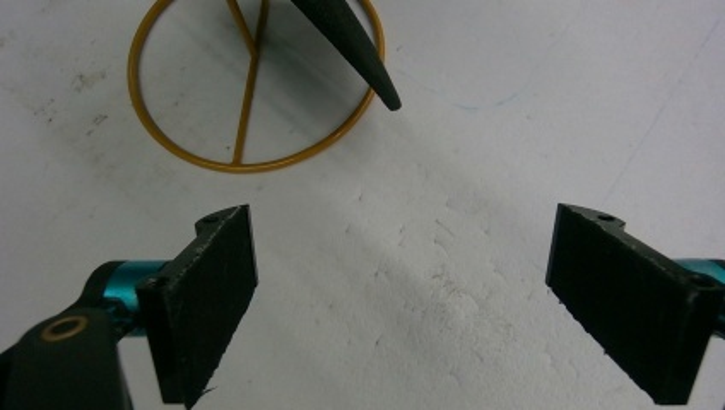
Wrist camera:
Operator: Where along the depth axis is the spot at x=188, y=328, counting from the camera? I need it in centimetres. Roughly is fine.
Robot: Estimated at 7 centimetres.
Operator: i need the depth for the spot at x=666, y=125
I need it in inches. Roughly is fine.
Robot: Approximately 8 inches.
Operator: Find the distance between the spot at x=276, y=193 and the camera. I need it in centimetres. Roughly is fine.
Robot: Looks like 20 centimetres.
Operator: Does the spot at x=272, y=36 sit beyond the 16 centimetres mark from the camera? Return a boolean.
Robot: True
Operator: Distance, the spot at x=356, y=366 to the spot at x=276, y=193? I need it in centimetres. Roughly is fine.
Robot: 10 centimetres or so.
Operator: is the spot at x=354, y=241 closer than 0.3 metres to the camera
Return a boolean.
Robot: True
